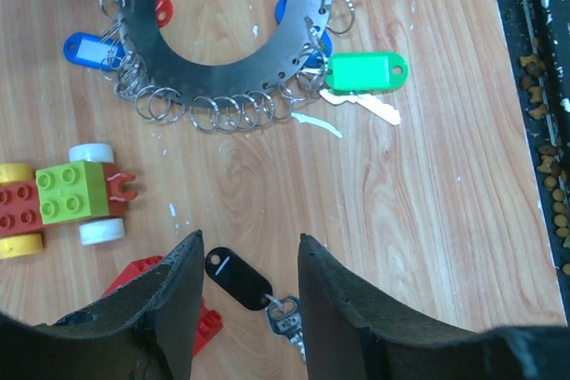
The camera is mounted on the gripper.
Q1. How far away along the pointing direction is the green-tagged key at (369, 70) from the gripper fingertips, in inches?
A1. 4.8 in

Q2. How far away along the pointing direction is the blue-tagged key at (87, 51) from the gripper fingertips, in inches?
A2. 6.6 in

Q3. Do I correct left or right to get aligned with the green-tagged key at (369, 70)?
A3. right

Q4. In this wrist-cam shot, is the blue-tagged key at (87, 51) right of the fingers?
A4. no

